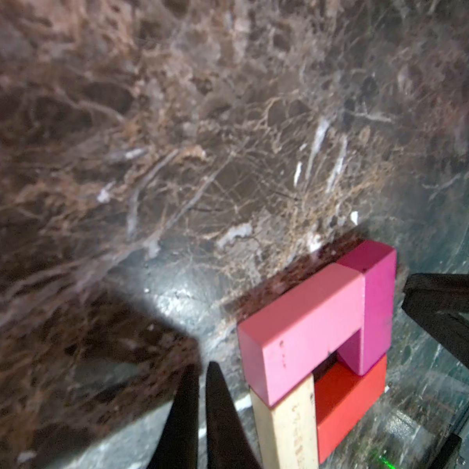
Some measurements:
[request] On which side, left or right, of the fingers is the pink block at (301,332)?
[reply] Right
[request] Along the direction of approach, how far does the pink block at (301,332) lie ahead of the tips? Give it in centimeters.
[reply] 1.0 centimeters
